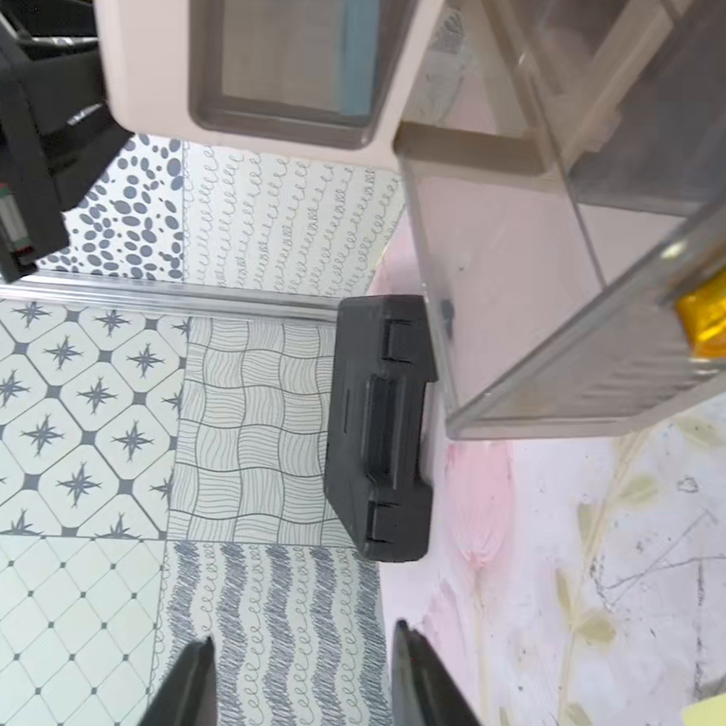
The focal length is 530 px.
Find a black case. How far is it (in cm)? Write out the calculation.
Pixel: (380, 364)
Edge pixels: (375, 560), (385, 296)
Size in pixels = sqrt((385 - 375)**2 + (560 - 296)**2) = 264 px
Actual size ~ 22.3 cm
Distance from the camera = focal length * actual size / size in pixels = 530 * 22.3 / 264 = 44.8 cm
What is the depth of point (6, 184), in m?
0.17
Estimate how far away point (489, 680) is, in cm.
38.2
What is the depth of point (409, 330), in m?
0.47
